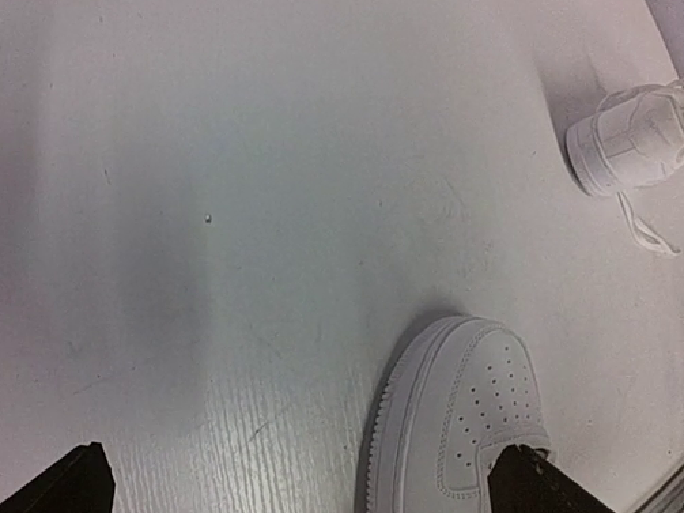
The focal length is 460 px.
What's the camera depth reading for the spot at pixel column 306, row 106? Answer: 28.3 centimeters
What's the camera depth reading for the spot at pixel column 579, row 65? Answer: 44.2 centimeters
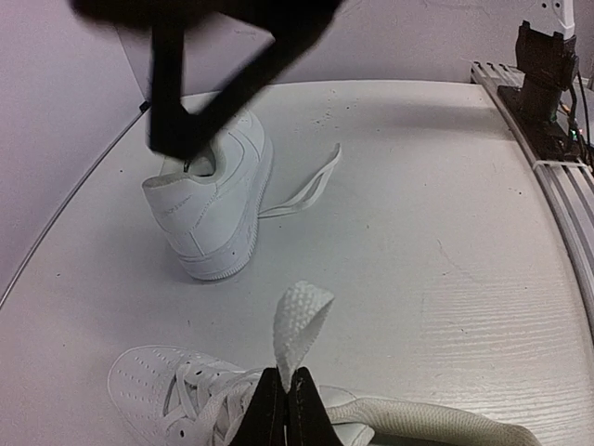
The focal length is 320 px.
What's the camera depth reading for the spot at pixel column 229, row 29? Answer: 54.6 centimeters
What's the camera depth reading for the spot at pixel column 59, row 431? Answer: 20.0 centimeters
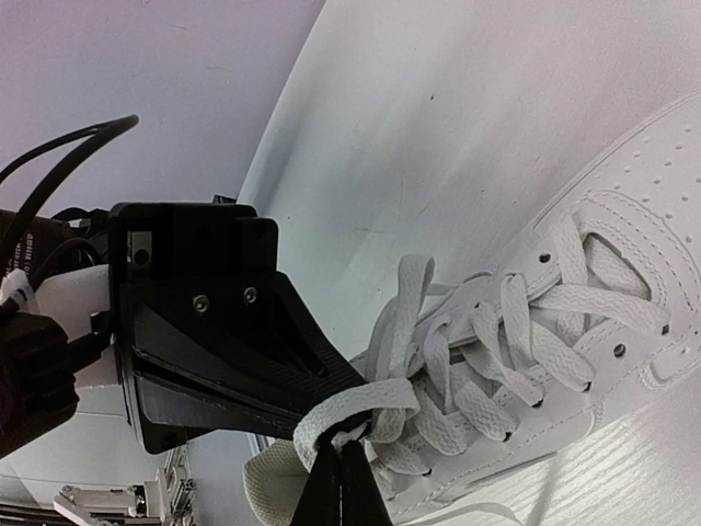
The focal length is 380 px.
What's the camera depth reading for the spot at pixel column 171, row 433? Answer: 13.0 centimeters
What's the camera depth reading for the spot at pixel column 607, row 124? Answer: 14.8 centimeters
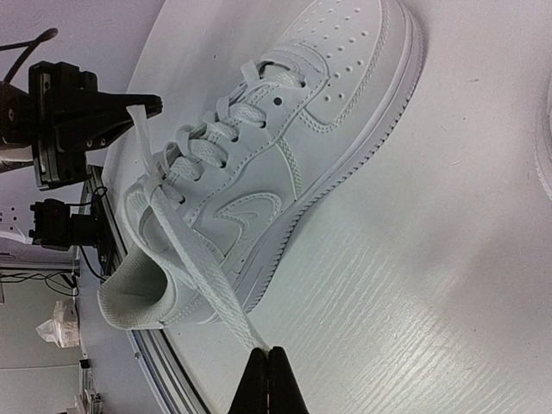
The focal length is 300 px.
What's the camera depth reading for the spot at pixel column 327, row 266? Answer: 19.2 centimeters
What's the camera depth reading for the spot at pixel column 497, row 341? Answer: 11.1 centimeters
